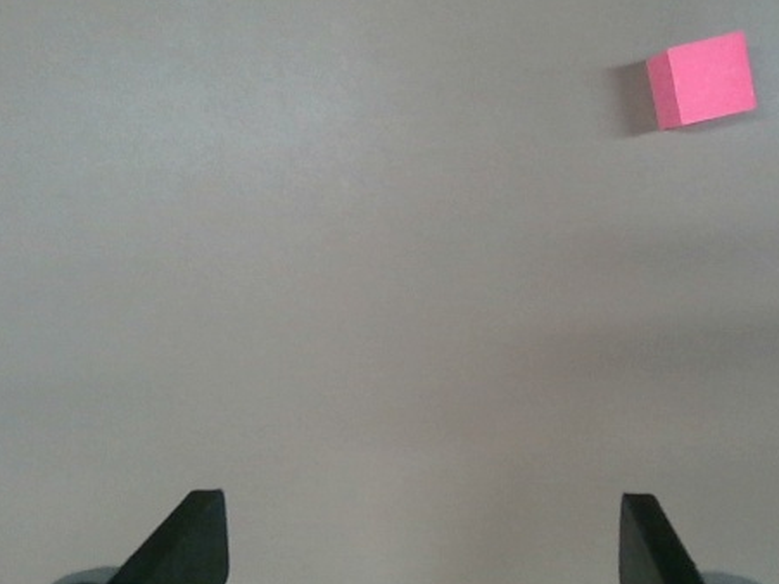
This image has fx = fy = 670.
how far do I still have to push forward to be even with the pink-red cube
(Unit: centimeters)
~36 cm
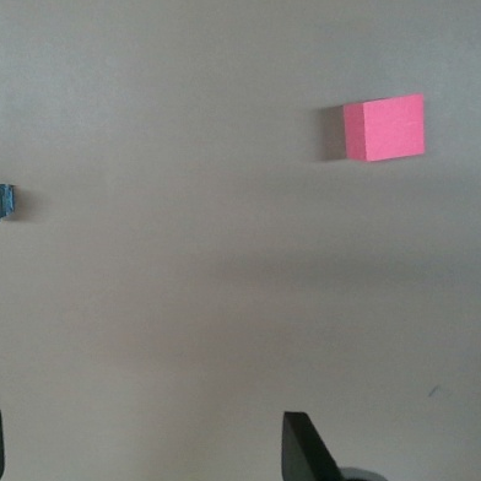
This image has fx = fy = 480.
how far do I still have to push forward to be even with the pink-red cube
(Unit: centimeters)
~33 cm
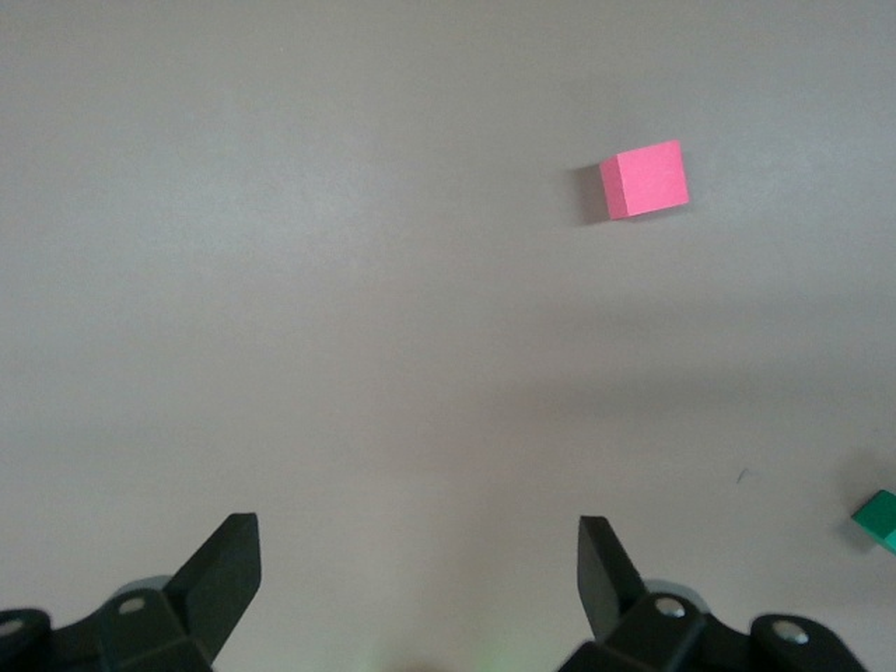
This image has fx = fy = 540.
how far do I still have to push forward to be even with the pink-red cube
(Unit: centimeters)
~36 cm
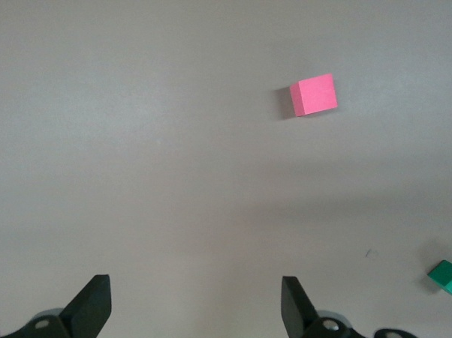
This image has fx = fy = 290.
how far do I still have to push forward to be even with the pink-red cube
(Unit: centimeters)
~36 cm
